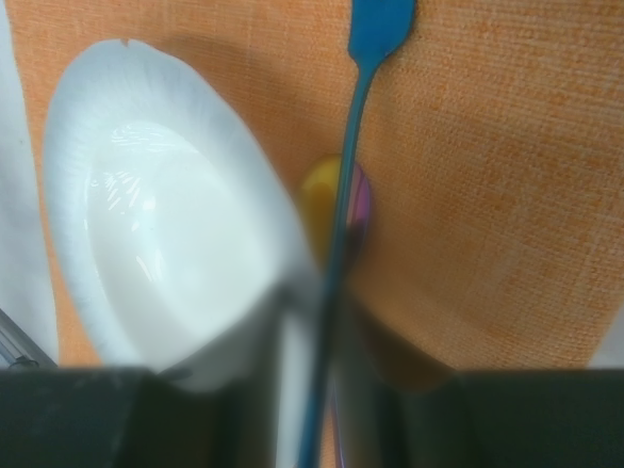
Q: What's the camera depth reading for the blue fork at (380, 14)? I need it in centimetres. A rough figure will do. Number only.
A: 13
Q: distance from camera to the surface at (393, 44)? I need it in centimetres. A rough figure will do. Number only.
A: 13
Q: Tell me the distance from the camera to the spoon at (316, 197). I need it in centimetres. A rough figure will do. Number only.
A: 16
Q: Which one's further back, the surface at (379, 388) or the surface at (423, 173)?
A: surface at (423, 173)
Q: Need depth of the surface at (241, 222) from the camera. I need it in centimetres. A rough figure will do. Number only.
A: 19
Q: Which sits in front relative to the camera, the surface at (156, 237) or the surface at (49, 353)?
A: surface at (156, 237)
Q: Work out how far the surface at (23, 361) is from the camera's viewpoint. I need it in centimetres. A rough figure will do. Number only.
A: 55
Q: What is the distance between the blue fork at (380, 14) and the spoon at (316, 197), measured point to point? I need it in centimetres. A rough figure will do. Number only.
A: 6
